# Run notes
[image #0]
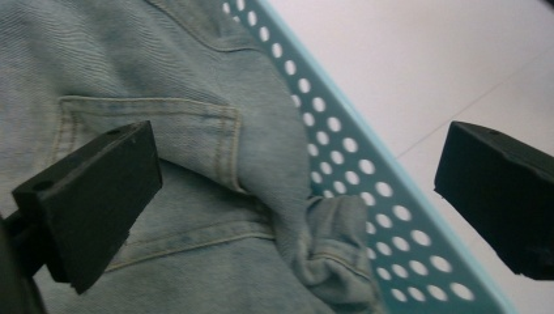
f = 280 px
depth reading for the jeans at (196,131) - 127 millimetres.
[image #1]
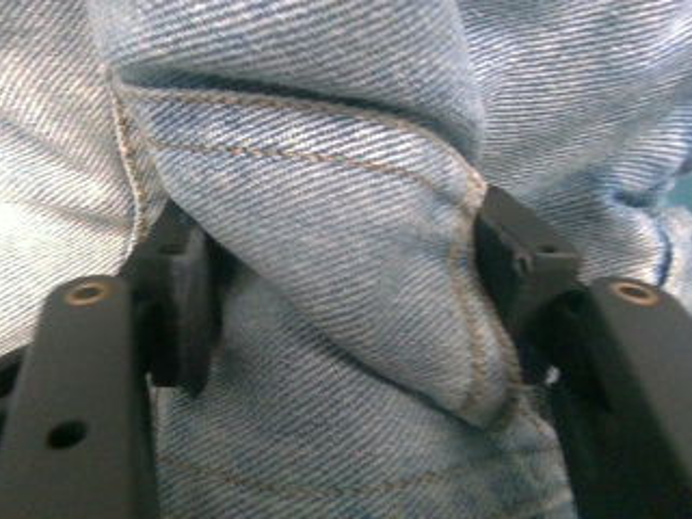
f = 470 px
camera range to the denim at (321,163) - 76 millimetres.
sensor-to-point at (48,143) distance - 105 millimetres.
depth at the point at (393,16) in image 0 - 349 millimetres.
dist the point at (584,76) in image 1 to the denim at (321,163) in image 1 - 65 millimetres.
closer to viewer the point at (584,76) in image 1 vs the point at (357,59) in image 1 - The point at (357,59) in image 1.
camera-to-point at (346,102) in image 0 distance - 154 millimetres.
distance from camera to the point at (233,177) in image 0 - 126 millimetres.
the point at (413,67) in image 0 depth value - 315 millimetres.
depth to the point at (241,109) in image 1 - 79 millimetres.
